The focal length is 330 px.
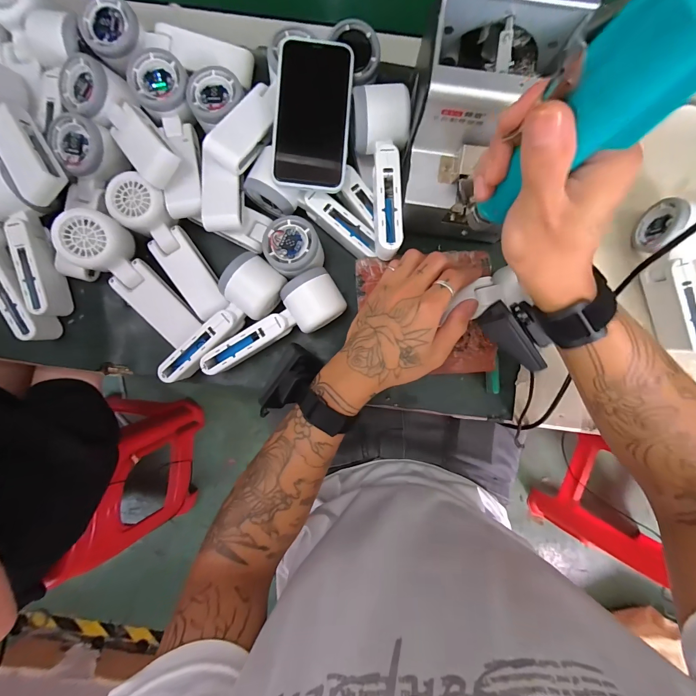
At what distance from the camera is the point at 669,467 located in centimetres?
26.4

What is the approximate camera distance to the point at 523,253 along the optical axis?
22.7 centimetres

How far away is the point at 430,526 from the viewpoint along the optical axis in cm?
36.2

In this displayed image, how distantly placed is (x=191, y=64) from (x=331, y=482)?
55.4 cm

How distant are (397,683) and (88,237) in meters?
0.436

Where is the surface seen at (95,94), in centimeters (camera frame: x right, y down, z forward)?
(-26.2, -26.6, 34.2)

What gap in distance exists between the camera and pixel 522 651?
0.738 ft

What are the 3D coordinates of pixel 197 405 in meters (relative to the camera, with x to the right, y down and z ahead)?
(-0.485, 0.186, 1.082)

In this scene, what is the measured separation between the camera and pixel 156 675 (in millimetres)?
245

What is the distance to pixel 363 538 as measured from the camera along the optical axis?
335 mm

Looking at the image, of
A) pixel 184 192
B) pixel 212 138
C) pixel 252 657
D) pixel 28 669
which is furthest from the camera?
pixel 28 669

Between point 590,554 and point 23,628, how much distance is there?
69.76 inches

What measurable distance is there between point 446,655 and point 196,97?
0.532 meters

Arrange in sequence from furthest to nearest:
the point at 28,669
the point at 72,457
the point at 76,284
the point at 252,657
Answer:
the point at 28,669 > the point at 72,457 > the point at 76,284 > the point at 252,657

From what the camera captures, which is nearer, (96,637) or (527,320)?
(527,320)

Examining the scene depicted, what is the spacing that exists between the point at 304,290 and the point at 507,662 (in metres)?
0.329

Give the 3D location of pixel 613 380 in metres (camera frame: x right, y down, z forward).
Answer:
(0.208, 0.025, 0.260)

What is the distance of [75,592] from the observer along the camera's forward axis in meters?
1.068

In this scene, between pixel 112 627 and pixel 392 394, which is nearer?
pixel 392 394

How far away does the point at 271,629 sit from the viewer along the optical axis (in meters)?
0.276

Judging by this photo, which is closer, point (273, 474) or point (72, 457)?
point (273, 474)

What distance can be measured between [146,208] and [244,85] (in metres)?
0.184

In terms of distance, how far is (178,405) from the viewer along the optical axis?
1.052 metres
